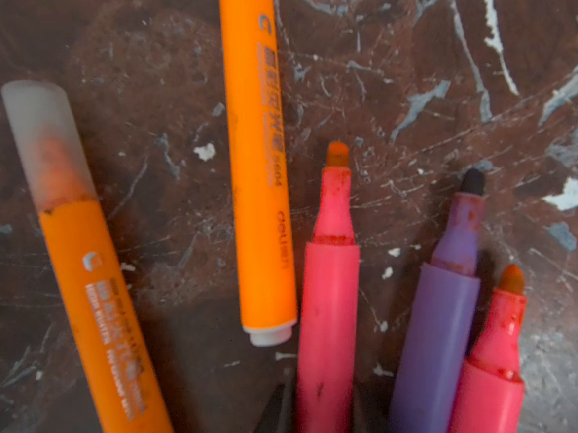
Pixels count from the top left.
On the screen, to get to the pale translucent cap at pixel <36, 102>, which vertical direction does the orange pen at pixel <112, 348> need to take?
Up.
Which side of the image would the pink-red pen at pixel <332, 254> move toward on its way to the pale translucent cap at pixel <36, 102>, the left or the right?
Left.
Hey, is the purple pen at pixel <447, 291> more than 2 centimeters away from the gripper's fingertips if you measure in a straight line? Return a boolean.
True
Which way should the gripper move sideways to get away from the orange pen at pixel <112, 348>, left or right?
Right.
